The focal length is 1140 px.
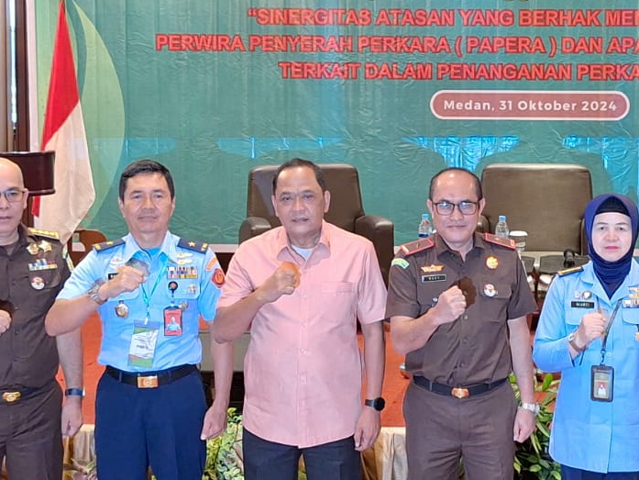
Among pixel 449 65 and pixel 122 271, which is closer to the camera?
pixel 122 271

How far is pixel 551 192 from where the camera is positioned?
23.0ft

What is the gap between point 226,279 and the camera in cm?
316

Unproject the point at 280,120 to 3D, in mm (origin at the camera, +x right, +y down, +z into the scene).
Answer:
(-263, -820, 7918)

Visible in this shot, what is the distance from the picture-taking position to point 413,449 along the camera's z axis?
122 inches

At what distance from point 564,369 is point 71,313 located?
129cm

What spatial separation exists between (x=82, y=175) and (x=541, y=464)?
5097 mm

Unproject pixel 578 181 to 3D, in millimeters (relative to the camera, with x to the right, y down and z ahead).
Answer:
(1622, -368, 7041)

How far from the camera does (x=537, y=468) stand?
3.75m

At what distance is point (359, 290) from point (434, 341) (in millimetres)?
254

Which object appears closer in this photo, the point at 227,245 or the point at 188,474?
the point at 188,474

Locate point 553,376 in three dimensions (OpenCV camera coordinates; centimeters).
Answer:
(85, 50, 409)

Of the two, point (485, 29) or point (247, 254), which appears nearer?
point (247, 254)

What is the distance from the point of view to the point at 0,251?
3.18m

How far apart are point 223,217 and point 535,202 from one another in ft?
7.34

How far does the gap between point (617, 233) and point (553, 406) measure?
1222 millimetres

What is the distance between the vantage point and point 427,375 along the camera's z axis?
3.05 m

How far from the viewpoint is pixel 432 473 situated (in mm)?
3071

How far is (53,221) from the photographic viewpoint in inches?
320

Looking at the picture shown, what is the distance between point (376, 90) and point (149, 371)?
497cm

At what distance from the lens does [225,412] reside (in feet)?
10.5
